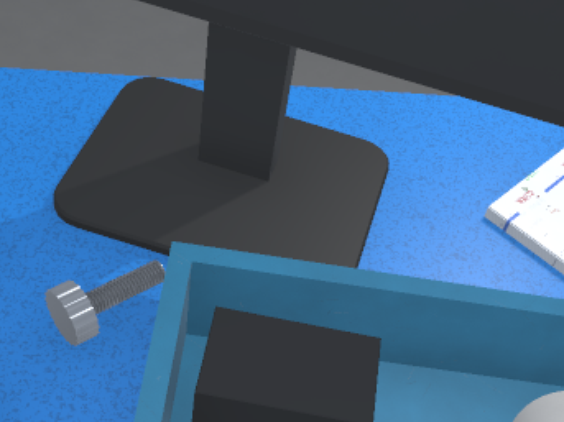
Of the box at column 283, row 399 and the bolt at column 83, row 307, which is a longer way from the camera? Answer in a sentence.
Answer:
Between the bolt at column 83, row 307 and the box at column 283, row 399, the one that lies farther from the camera is the bolt.
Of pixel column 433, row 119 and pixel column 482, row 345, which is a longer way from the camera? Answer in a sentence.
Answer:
Between pixel column 482, row 345 and pixel column 433, row 119, the one that lies farther from the camera is pixel column 433, row 119.
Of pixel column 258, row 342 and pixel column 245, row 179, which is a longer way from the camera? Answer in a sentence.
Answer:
Between pixel column 245, row 179 and pixel column 258, row 342, the one that lies farther from the camera is pixel column 245, row 179.
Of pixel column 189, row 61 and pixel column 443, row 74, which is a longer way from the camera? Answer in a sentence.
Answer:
Between pixel column 443, row 74 and pixel column 189, row 61, the one that lies farther from the camera is pixel column 189, row 61.
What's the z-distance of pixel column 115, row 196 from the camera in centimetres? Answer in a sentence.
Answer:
The depth at pixel column 115, row 196 is 64.6 centimeters.
